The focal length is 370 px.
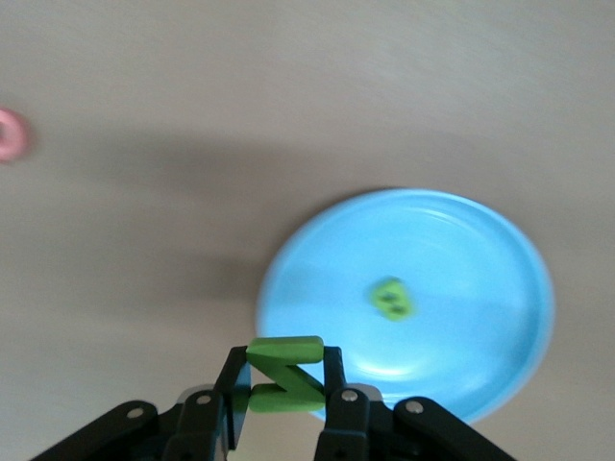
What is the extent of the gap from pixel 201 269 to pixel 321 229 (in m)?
0.095

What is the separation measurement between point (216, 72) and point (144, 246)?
0.132 meters

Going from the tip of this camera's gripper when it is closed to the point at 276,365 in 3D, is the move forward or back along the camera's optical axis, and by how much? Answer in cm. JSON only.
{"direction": "back", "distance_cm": 1.9}

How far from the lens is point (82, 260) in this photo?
0.274 metres

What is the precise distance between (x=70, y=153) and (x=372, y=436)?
0.842ft

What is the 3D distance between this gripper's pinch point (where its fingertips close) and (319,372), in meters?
0.036

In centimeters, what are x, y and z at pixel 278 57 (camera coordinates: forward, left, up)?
(22.8, 1.9, 10.8)

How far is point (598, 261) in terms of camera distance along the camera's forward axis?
0.262m

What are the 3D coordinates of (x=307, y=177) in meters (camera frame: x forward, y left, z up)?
(0.251, 0.001, 0.037)

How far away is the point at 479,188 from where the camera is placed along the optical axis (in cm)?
25.0

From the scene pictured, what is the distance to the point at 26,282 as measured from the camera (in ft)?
0.925

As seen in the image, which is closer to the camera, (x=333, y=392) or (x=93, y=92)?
(x=333, y=392)

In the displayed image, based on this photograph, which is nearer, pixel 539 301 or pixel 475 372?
pixel 539 301

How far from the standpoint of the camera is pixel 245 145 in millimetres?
245

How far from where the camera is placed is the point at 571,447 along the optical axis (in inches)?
12.34

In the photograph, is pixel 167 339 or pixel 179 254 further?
pixel 167 339

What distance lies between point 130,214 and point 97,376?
0.150m

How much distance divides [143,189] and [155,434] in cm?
18.7

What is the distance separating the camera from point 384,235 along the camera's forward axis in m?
0.259

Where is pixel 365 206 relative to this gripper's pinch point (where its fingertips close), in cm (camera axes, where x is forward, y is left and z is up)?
(8.0, -4.7, 7.6)

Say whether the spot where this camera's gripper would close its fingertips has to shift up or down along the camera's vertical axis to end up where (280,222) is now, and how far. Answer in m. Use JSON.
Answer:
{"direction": "up", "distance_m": 0.067}

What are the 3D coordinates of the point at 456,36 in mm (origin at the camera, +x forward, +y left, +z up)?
(221, -88, 117)

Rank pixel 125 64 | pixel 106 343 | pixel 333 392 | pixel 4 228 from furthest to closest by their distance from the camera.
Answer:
pixel 106 343 → pixel 4 228 → pixel 125 64 → pixel 333 392

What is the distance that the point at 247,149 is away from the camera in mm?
246

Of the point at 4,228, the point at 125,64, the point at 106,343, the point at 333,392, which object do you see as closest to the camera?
the point at 333,392

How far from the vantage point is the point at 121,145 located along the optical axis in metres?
0.247

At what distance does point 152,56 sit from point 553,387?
0.382 m
